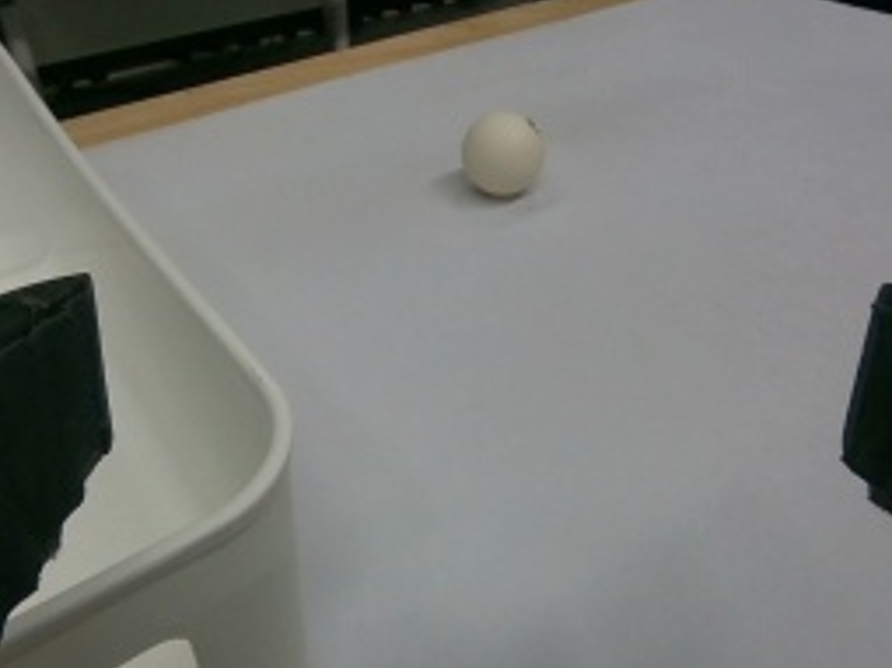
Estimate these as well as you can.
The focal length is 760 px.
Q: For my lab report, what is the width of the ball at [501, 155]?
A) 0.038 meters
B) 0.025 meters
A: A) 0.038 meters
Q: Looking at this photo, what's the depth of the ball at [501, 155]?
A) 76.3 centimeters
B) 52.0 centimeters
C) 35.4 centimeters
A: C) 35.4 centimeters
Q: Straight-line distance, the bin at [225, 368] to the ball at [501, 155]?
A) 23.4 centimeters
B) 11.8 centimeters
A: A) 23.4 centimeters
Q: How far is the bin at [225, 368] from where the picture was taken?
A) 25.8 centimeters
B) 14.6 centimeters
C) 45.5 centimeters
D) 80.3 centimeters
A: B) 14.6 centimeters
